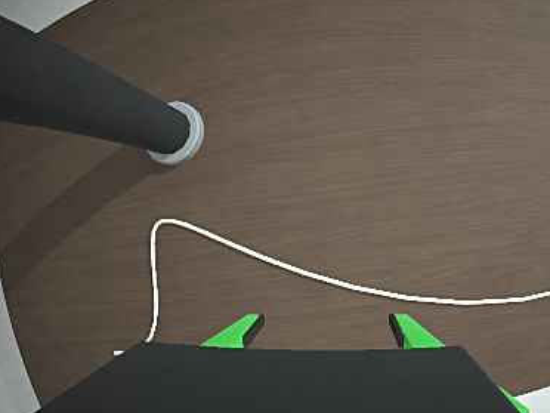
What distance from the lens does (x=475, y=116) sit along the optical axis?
0.412 m

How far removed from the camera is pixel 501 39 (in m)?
0.403

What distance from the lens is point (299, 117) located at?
45.8 centimetres

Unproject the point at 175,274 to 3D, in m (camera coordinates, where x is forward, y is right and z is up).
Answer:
(0.491, -0.150, -0.095)

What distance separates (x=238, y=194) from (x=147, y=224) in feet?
0.500

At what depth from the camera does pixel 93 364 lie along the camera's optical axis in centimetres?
52.7

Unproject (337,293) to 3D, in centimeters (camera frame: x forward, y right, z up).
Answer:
(44.7, 8.4, -11.7)

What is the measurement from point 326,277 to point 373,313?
83 mm

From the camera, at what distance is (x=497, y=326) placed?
402 millimetres

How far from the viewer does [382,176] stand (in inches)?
17.19

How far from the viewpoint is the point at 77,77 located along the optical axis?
22.6cm

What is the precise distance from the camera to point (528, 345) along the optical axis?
0.390m

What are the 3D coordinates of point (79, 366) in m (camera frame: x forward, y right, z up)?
(0.535, -0.388, -0.276)

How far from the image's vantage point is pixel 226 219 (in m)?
0.476

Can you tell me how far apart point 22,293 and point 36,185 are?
214 mm

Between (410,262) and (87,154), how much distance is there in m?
0.533
